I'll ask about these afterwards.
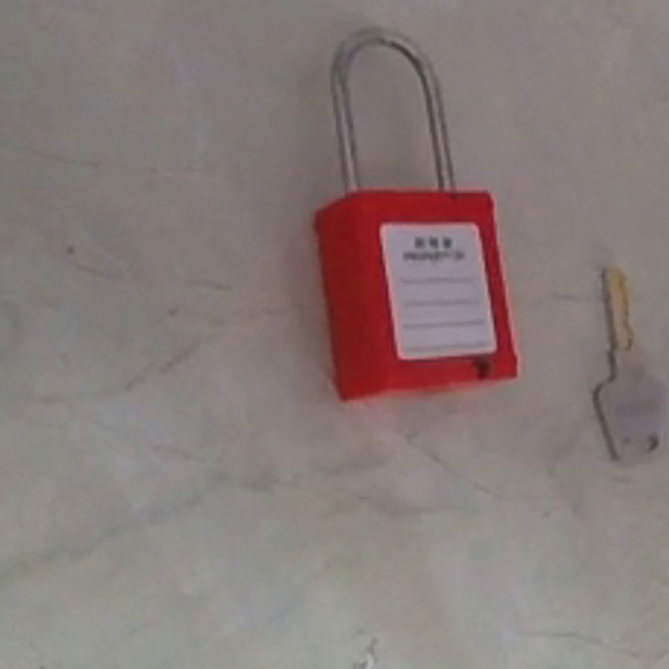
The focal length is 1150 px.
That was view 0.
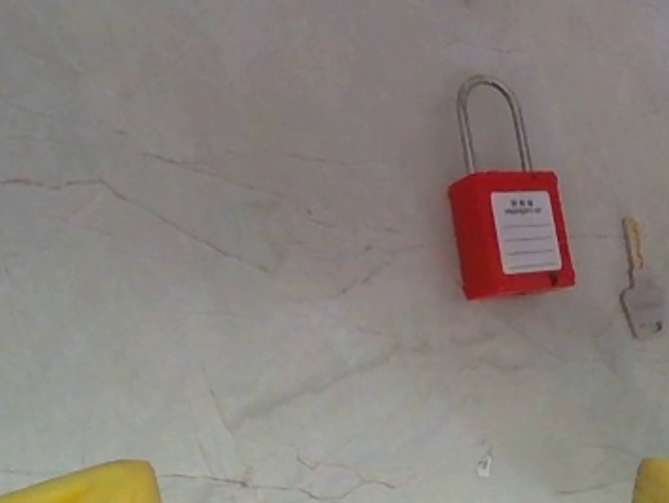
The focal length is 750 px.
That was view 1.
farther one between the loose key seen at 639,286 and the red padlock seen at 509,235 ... the loose key
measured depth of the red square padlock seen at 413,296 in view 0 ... 25 centimeters
